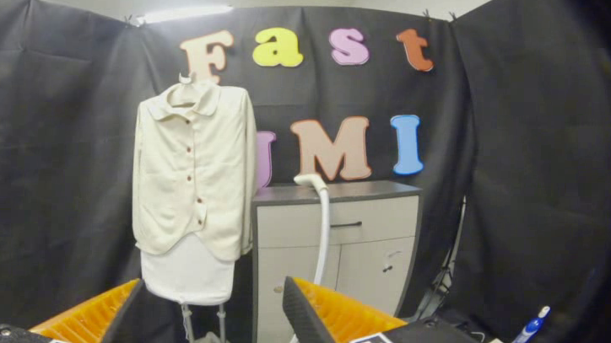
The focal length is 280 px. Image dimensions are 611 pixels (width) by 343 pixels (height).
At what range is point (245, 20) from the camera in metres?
1.11

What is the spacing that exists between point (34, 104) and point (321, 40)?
1.20 metres

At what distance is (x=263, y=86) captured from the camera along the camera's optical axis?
1.14m

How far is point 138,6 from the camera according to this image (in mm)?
1125

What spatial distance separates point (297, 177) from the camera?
42.44 inches

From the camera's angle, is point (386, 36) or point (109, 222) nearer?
point (109, 222)

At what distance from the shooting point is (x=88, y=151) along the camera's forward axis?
759 millimetres

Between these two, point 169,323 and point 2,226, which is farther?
point 169,323

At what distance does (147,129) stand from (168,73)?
1.574 ft

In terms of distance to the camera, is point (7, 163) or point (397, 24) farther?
point (397, 24)

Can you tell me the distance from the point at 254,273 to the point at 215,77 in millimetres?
936

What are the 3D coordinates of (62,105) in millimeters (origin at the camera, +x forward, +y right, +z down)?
(645, -798, -274)

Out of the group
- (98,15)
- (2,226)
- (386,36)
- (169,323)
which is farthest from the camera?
(386,36)

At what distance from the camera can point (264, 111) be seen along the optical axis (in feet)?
3.75

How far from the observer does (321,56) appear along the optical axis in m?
1.15

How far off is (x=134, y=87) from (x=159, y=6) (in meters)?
0.72

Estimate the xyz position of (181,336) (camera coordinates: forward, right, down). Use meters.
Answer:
(1.017, -0.528, 0.937)

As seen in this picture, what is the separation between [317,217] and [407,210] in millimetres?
281

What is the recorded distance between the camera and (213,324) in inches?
38.72

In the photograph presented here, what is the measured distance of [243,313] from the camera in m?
1.04

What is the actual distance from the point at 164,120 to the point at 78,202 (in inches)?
18.01

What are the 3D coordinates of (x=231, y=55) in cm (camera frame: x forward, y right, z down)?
(111.5, -29.9, -60.6)

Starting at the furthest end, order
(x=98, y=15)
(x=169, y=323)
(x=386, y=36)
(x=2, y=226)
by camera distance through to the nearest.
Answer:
(x=386, y=36)
(x=169, y=323)
(x=98, y=15)
(x=2, y=226)
